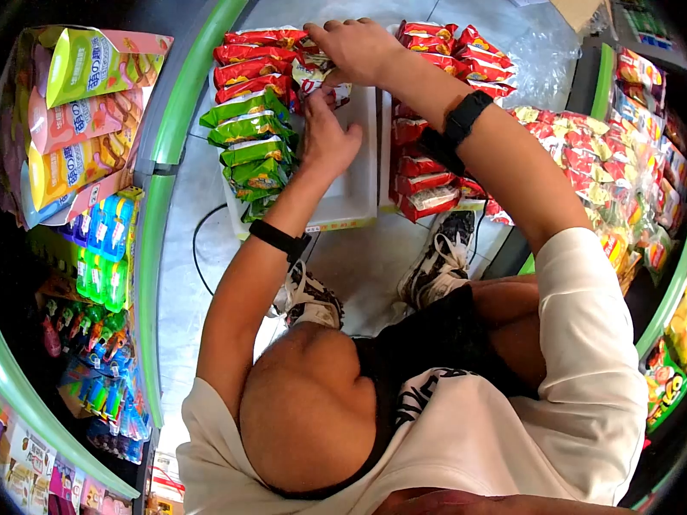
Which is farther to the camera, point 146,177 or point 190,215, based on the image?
point 190,215

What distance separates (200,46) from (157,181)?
7.49 inches

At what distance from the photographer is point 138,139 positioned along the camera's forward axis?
23.9 cm

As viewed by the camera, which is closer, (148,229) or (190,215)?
(148,229)

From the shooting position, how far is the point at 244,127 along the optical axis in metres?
0.29

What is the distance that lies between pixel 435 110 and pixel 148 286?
505 millimetres

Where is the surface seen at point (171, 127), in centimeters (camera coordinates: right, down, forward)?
(-21.6, -16.5, 25.3)

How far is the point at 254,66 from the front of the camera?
0.828ft

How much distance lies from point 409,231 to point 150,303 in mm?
570

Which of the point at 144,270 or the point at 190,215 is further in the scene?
the point at 190,215

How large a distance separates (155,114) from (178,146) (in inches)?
2.28

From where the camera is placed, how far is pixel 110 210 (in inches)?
8.96

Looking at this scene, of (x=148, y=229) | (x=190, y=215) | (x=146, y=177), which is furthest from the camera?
(x=190, y=215)

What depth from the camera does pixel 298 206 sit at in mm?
331

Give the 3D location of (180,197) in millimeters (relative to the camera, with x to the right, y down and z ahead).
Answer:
(-328, -121, 451)

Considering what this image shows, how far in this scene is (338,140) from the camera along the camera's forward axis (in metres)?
0.33

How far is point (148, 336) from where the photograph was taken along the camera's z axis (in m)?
0.41

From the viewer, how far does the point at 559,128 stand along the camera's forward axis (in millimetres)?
371

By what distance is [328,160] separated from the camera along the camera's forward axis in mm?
334

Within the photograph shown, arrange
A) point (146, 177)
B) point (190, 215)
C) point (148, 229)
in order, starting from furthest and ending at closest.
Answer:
point (190, 215)
point (148, 229)
point (146, 177)

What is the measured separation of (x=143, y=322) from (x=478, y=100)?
0.61 meters

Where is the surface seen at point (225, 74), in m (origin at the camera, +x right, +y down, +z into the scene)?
(-0.144, -0.229, 0.246)

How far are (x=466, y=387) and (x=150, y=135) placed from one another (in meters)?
0.45
